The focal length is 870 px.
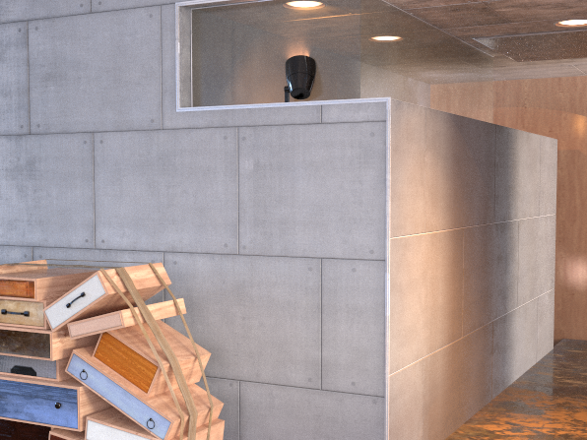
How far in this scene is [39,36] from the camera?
5370mm

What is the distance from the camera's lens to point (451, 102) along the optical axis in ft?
19.3

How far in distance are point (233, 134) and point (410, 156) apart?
959 mm

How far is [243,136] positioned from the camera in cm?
473

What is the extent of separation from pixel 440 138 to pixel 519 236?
6.98 feet

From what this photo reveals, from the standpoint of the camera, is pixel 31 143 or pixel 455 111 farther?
pixel 455 111

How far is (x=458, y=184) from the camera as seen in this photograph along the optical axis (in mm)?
5404

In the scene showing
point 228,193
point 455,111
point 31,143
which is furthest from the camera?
point 455,111

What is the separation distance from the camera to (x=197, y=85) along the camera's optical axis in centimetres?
498

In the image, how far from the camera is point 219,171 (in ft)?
15.8

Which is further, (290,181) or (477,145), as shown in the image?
(477,145)

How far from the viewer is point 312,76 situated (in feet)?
15.1

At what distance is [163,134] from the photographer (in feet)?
16.3

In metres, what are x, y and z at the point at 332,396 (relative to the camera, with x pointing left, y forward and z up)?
(-0.20, 4.54, -0.92)

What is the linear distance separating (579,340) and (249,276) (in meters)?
5.10

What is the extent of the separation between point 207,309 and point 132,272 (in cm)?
60

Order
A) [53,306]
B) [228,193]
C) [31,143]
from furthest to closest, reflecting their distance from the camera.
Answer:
[31,143]
[228,193]
[53,306]

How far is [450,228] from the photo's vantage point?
17.3ft

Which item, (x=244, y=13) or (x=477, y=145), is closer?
(x=244, y=13)

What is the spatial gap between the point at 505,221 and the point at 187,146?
2736 mm

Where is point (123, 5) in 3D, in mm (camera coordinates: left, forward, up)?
(978, 5066, 1233)

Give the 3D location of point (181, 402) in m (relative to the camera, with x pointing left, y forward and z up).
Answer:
(0.56, 4.34, -0.91)

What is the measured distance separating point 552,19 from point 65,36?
116 inches
